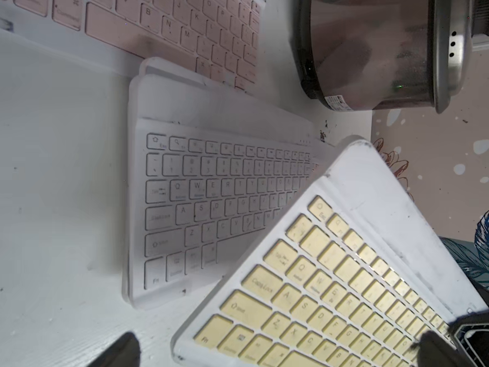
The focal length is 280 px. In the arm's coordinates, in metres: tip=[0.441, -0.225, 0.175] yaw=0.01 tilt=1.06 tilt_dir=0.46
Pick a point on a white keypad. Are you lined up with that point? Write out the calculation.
White keypad: pixel (221, 208)
Going straight down, the gripper lands at: (69, 261)
Error right in the picture ≈ 0.108 m
Error up in the picture ≈ 0.020 m
Picture right, in the arm's axes = (cos(yaw), sin(yaw)) = (cos(0.01), sin(0.01)) = (1.000, 0.010)
Picture up, in the arm's axes = (-sin(yaw), cos(yaw)) = (-0.010, 1.000)
Move = error right × picture right + error up × picture up = 0.108 × (1.000, 0.010) + 0.020 × (-0.010, 1.000) = (0.108, 0.021) m
New position = tip + move = (0.441, -0.225) + (0.108, 0.021) = (0.549, -0.204) m
Distance to move = √(0.108² + 0.021²) = 0.110 m
Lined up (within 0.02 m)? 0.110 ≥ 0.02, so no
